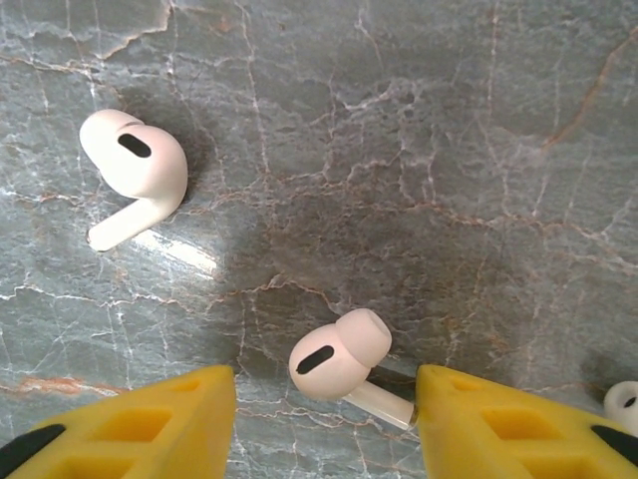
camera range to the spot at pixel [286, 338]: 94mm
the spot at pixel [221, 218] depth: 87mm
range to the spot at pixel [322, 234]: 84mm
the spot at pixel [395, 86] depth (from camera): 72mm
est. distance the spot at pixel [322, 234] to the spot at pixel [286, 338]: 28mm
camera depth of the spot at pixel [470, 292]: 83mm
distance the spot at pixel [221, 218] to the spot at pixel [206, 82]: 28mm
